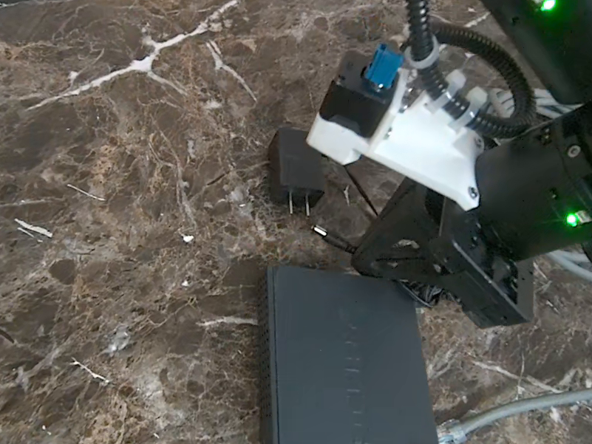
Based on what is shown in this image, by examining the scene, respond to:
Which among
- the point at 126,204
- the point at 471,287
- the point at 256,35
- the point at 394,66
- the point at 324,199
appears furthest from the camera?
the point at 256,35

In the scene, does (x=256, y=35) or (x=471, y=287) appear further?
(x=256, y=35)

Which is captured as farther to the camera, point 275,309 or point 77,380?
point 275,309

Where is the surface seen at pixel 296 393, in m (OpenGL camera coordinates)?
(-0.003, -0.092, -0.299)

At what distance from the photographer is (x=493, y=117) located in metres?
0.272

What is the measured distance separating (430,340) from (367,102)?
189 mm

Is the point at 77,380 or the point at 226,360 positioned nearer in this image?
the point at 77,380

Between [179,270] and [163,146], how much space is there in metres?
0.094

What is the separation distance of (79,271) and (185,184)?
97mm

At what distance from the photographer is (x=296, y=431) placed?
29.1 cm

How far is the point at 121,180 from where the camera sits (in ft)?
1.117

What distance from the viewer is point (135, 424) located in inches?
11.08

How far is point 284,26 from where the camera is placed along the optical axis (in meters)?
0.469

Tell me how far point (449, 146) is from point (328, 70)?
0.218 meters

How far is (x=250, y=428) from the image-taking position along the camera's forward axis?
30.7 centimetres

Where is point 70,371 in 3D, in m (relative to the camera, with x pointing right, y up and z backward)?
(-0.133, -0.082, -0.278)

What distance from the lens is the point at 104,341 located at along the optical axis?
0.959 feet

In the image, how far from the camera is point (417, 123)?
26.4cm

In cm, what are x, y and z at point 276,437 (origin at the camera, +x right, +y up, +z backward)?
(-1.4, -11.1, -28.6)

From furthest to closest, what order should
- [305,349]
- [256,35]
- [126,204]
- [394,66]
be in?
[256,35], [126,204], [305,349], [394,66]

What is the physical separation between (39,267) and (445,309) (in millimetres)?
288

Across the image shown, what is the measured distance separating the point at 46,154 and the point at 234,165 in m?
0.140

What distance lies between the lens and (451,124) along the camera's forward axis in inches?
10.67
